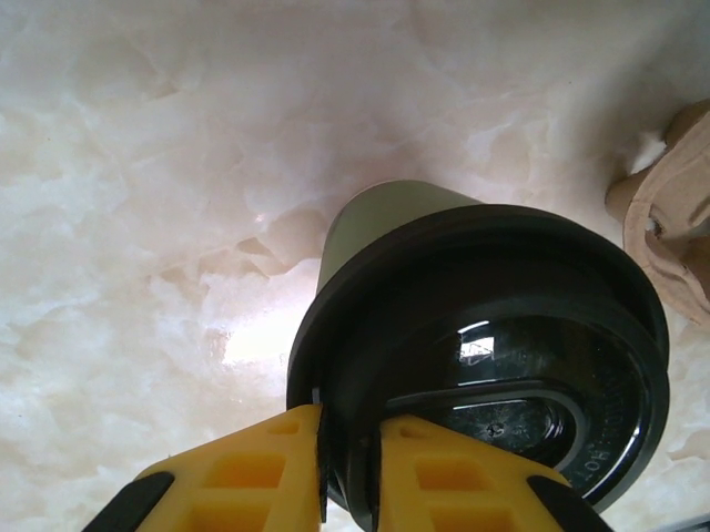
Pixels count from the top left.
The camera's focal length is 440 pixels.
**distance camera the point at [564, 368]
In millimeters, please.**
89 millimeters

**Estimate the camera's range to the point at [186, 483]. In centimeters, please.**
6.2 centimeters

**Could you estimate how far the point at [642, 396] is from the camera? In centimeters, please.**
9.0 centimeters

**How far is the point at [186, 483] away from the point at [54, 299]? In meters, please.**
0.165 meters

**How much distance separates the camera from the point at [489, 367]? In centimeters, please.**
8.7 centimeters

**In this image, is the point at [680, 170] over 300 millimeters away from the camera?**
no

